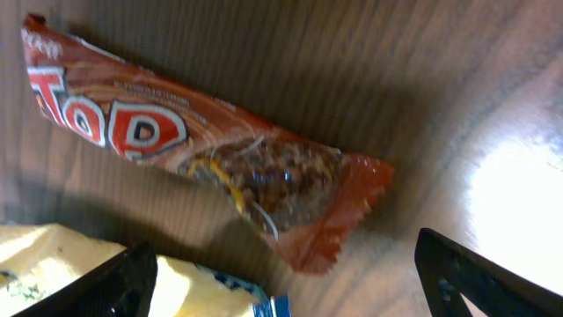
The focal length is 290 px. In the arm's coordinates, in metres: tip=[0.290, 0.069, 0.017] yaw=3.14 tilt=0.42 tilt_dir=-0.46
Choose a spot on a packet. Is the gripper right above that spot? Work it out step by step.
Packet: pixel (303, 189)
Where the gripper would land: (286, 250)
Offset right in the image ≈ 0.005 m
Offset up in the image ≈ 0.022 m
Image right, in the arm's axes = (cos(yaw), sin(yaw)) = (cos(3.14), sin(3.14)) = (-1.000, 0.002)
Image up, in the arm's axes = (-sin(yaw), cos(yaw)) = (-0.002, -1.000)
Move = offset right × image right + offset up × image up = 0.005 × (-1.000, 0.002) + 0.022 × (-0.002, -1.000) = (-0.005, -0.022) m
New position = tip + move = (0.290, 0.069) + (-0.005, -0.022) = (0.285, 0.047) m
Length of the move = √((-0.005)² + (-0.022)²) = 0.023 m
Lined up (within 0.02 m)? 0.023 ≥ 0.02, so no
